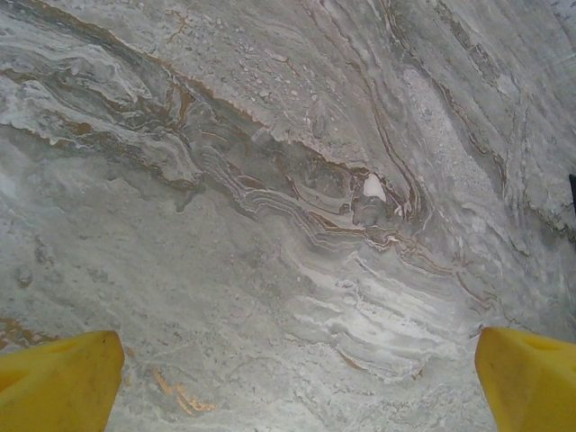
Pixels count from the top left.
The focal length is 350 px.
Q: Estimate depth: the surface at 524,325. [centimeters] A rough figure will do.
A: 32 centimeters
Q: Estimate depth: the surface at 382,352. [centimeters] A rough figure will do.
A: 22 centimeters
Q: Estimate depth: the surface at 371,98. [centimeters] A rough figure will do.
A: 26 centimeters
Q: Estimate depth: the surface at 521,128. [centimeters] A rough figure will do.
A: 41 centimeters
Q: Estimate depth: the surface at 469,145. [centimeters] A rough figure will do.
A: 33 centimeters
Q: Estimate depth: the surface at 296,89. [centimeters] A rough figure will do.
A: 22 centimeters
